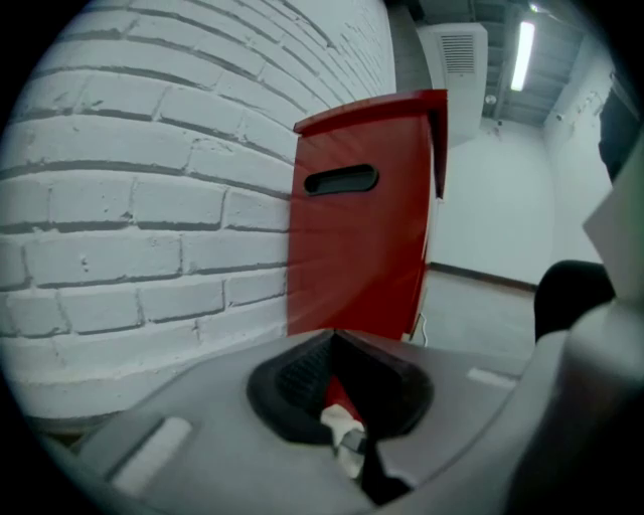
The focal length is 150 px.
Out of the point at x=281, y=146 and the point at x=445, y=277, which is closer in?
Answer:
the point at x=281, y=146
camera distance: the point at x=288, y=197 less than the point at x=219, y=267? Answer yes or no.
Answer:
no
I need the actual distance from the point at x=288, y=197 to the point at x=445, y=277, not the on-screen one. No need to be exact.
Answer:
275 cm
Measure the point at x=196, y=275 to the point at x=281, y=146, straight line. No need to be exact.
Answer:
25 cm
From the viewpoint of this shot, is the point at x=196, y=275 under 40 cm away? Answer yes or no.
Answer:
yes
Give the depth of the point at x=212, y=218 relative to the camera. No need to be exact.
Answer:
18 cm
Guess how far the point at x=439, y=160 is from the lens. No need to be exact.
Answer:
17 cm
Any idea how far the point at x=219, y=267 is from the point at x=439, y=160? No need to be exact.
Answer:
36 cm
